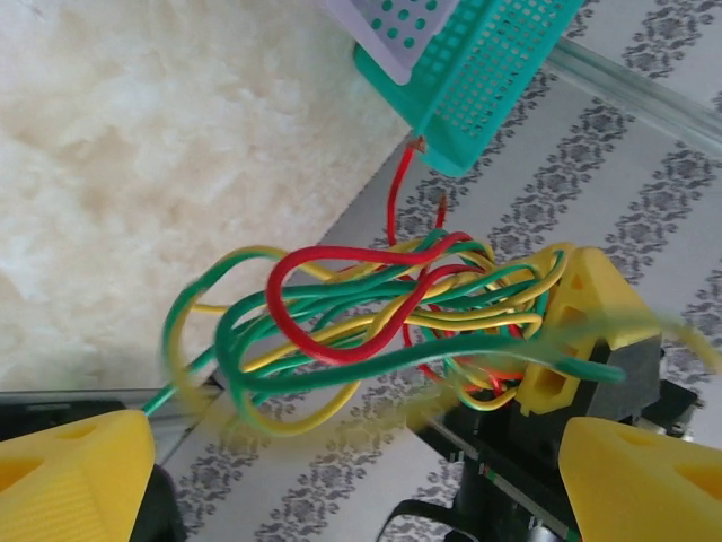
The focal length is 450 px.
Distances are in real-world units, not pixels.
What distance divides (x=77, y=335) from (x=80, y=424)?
0.302 metres

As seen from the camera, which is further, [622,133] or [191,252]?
[622,133]

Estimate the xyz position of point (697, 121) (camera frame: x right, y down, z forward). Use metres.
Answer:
(0.493, -0.219, 0.628)

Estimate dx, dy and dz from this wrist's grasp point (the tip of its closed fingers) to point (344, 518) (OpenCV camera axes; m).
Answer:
(-0.013, 0.296, 0.503)

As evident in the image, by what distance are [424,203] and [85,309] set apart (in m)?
0.491

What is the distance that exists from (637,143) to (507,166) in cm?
19.2

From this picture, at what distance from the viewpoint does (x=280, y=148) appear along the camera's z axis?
1.325 feet

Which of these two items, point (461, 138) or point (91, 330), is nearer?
point (91, 330)

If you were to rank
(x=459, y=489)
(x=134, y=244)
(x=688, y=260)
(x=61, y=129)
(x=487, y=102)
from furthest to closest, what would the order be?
1. (x=688, y=260)
2. (x=487, y=102)
3. (x=134, y=244)
4. (x=61, y=129)
5. (x=459, y=489)

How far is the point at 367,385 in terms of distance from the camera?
0.633 m

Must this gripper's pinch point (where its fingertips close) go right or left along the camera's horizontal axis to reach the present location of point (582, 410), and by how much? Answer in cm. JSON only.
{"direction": "right", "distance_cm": 7.5}

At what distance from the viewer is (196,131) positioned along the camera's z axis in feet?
1.018

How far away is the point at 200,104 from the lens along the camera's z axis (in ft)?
0.980

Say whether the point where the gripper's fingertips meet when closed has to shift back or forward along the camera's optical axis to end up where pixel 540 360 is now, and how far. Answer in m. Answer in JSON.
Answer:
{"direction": "forward", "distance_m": 0.061}

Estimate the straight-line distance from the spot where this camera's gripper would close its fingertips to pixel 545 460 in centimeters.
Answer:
9.7

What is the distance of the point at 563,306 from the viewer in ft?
0.524

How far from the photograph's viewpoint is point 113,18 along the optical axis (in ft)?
0.723

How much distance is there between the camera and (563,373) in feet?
0.500

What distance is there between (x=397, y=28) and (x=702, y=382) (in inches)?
22.81

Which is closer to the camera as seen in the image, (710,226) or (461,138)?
(461,138)

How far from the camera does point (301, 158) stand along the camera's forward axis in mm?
445

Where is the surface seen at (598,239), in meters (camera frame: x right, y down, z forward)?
(0.351, -0.050, 0.631)

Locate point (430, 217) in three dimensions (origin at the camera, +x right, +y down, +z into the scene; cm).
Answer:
(11.7, -8.7, 67.8)

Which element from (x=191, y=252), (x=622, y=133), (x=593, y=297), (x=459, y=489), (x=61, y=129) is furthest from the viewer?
(x=622, y=133)

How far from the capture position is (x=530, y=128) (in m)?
0.687

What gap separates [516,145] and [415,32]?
414 mm

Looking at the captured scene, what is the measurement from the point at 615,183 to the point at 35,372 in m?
0.729
